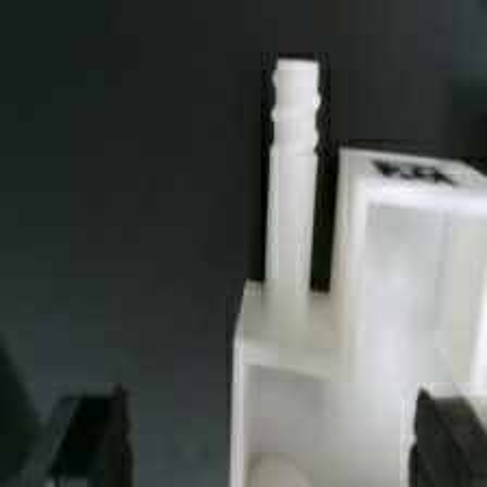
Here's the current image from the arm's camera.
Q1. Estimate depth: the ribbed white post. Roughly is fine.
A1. 102 mm

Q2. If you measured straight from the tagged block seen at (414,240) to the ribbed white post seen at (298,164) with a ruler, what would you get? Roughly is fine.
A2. 48 mm

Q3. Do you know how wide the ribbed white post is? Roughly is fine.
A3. 13 mm

